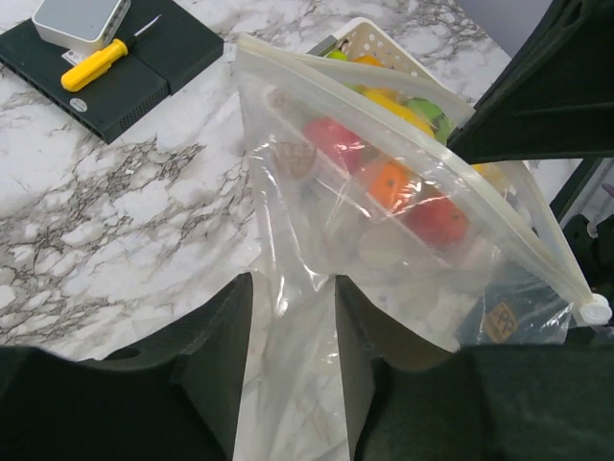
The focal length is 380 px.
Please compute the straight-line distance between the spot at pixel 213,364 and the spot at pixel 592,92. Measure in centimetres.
~19.2cm
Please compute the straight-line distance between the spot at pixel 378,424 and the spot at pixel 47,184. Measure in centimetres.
~44.9cm
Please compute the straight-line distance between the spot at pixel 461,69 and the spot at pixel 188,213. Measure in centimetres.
~50.9cm
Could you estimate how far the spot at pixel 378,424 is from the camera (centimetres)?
~6.3cm
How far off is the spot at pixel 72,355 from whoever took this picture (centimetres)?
~35.2cm
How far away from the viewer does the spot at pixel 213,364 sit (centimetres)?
~8.8cm
